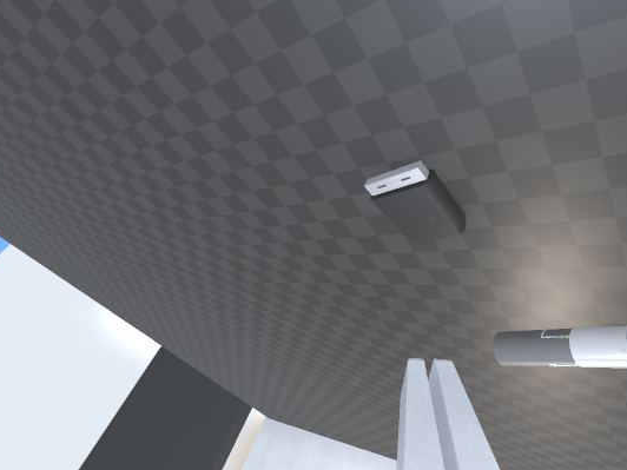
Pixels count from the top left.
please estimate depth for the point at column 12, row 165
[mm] 341 mm
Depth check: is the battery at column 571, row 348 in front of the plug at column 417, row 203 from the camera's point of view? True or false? false
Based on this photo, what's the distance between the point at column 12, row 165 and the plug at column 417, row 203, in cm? 34.0 cm
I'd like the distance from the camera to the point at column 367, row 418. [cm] 53.1 cm
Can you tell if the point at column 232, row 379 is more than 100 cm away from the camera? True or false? false
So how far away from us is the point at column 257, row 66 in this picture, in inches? 6.1 in
